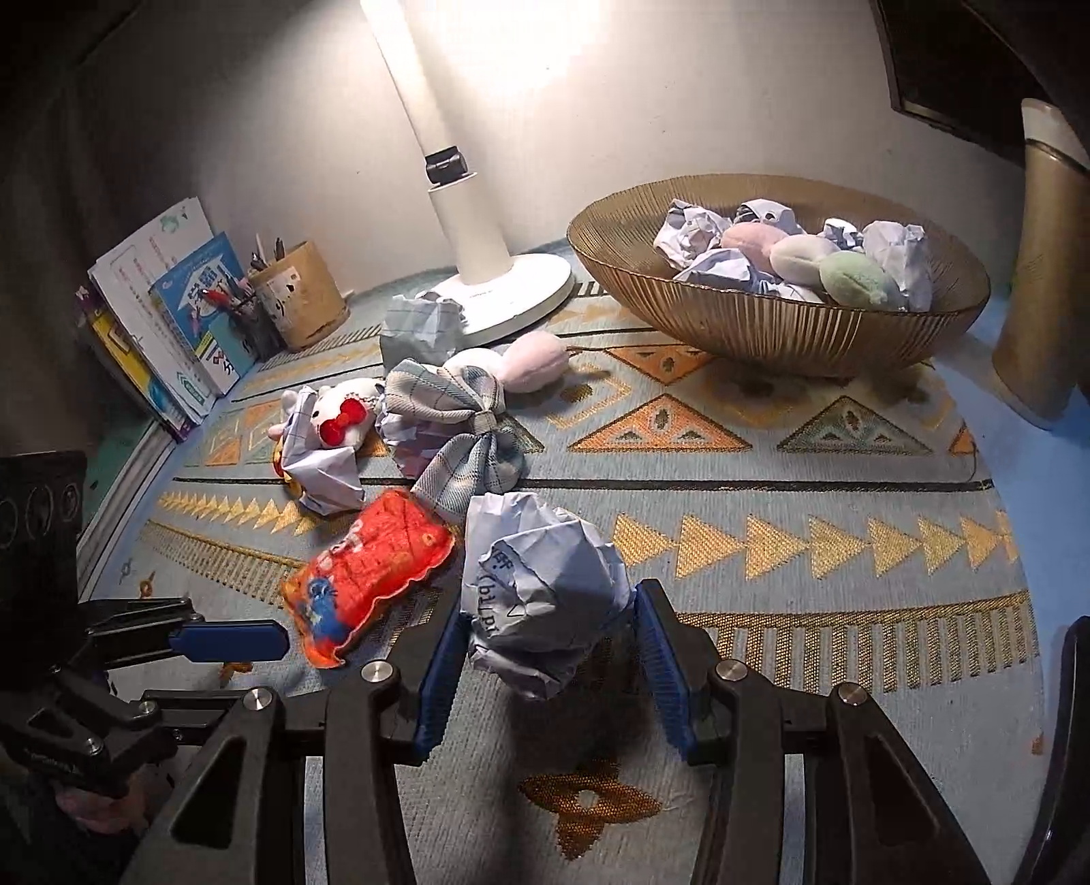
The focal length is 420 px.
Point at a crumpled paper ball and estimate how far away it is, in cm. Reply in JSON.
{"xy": [541, 600], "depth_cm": 9.1}
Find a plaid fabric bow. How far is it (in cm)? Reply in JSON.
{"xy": [463, 428], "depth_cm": 18.4}
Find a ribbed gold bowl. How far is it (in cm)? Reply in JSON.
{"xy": [783, 334], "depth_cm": 13.6}
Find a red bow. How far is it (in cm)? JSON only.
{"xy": [355, 411], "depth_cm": 23.1}
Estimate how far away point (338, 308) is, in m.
0.441
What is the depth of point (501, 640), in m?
0.095
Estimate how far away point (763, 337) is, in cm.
14.4
